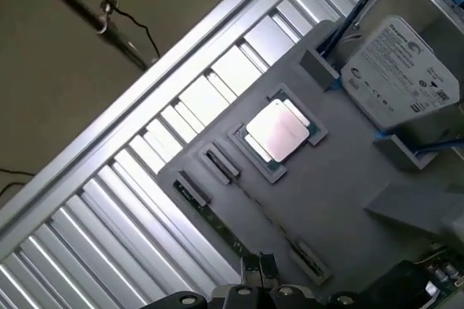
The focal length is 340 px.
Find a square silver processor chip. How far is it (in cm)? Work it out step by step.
Location: (278, 131)
Endpoints: (260, 111), (295, 148)
Size in the image = sqrt((295 - 260)^2 + (148 - 111)^2) = 51 px
Real size: about 4.2 cm
Distance from the camera = focal length * real size / size in the image = 340 * 4.2 / 51 = 28.0 cm
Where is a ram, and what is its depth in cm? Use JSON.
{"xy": [210, 213], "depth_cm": 28.9}
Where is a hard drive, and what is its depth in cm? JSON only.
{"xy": [404, 67], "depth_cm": 19.9}
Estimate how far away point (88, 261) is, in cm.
31.0
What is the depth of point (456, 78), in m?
0.172
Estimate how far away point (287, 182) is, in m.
0.294
